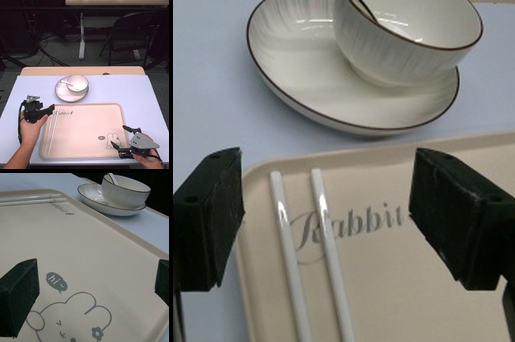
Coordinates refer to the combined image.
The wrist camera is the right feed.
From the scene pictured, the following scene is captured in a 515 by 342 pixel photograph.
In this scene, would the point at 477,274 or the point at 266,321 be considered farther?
the point at 266,321

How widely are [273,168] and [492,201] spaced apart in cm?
14.7

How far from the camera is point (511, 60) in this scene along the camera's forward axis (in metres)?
0.38

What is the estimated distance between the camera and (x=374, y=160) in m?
0.23

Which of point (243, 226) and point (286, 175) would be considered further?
point (286, 175)

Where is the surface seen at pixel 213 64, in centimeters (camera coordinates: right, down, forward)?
(-10.9, -8.9, 24.8)

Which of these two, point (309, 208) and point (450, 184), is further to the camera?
point (309, 208)

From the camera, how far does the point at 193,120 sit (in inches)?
8.37

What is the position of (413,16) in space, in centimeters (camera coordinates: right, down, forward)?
(6.1, -13.9, 28.6)

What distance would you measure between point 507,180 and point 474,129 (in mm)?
55

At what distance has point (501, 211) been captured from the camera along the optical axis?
0.08 m

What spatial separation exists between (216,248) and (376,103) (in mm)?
216

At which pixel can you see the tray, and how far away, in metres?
(432, 284), 0.200 metres

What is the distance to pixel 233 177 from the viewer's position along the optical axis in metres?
0.09

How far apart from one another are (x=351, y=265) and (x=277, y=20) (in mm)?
222

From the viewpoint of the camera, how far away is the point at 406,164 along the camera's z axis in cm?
24.4

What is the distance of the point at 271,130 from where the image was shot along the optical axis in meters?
0.23

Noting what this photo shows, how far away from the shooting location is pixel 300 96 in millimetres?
248
